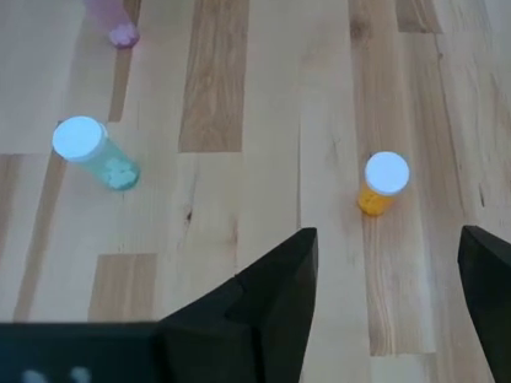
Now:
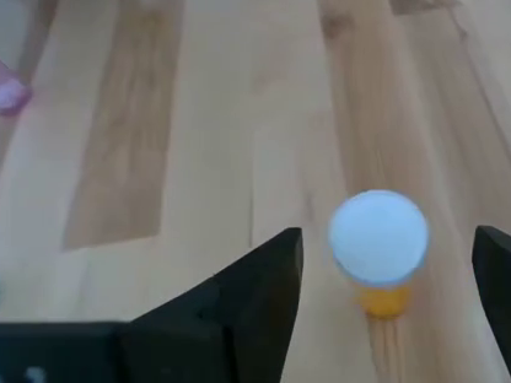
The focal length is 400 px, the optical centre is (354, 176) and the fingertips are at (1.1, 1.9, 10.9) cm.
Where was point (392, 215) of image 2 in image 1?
[396, 165]
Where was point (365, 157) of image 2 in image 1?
[370, 126]
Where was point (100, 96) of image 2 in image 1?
[191, 47]
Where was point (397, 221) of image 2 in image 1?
[398, 168]
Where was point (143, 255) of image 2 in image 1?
[233, 164]
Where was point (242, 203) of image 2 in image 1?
[294, 139]
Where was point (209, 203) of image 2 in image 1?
[273, 136]
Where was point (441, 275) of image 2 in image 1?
[406, 198]
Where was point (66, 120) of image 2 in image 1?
[168, 62]
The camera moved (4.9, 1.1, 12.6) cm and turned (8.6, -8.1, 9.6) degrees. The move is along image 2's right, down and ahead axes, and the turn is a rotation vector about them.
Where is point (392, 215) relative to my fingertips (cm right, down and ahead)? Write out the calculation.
Match in image 1: (396, 165)
Lens distortion: small
Without the rotation = (396, 165) rotated by (-8.6, 8.1, -9.6) degrees = (457, 214)
Parallax in x = 457 − 392 = 65 px
Pixels from centre = 457 − 354 = 103 px
Depth = (focal length × move right − pixels from centre × move ahead) / parallax = (400 × 4.9 − 103 × 12.6) / 65 = (1960 − 1297.8) / 65 = 662.2 / 65 = 10.2 cm
Right of the camera = (x − centre x) × depth / focal length = (392 − 354) × 10.2 / 400 = 1.0 cm
Down from the camera = (y − centre y) × depth / focal length = (215 − 176) × 10.2 / 400 = 1.0 cm
Offset = (right, down, depth) − fingertips = (1.0, 1.0, 10.2) − (1.1, 1.9, 10.9) = (-0.1, -0.9, -0.7) cm
Between the fingers? maybe
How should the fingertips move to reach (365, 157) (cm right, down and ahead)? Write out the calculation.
Match in image 1: (370, 126)
Lens distortion: small
Without the rotation = (370, 126) rotated by (-8.6, 8.1, -9.6) degrees = (423, 179)
Parallax in x = 423 − 365 = 58 px
Pixels from centre = 423 − 354 = 69 px
Depth = (focal length × move right − pixels from centre × move ahead) / parallax = (400 × 4.9 − 69 × 12.6) / 58 = (1960 − 869.4) / 58 = 1090.6 / 58 = 18.8 cm
Right of the camera = (x − centre x) × depth / focal length = (365 − 354) × 18.8 / 400 = 0.5 cm
Down from the camera = (y − centre y) × depth / focal length = (157 − 176) × 18.8 / 400 = -0.9 cm
Offset = (right, down, depth) − fingertips = (0.5, -0.9, 18.8) − (1.1, 1.9, 10.9) = (-0.6, -2.8, 7.9) cm
Between the fingers? no
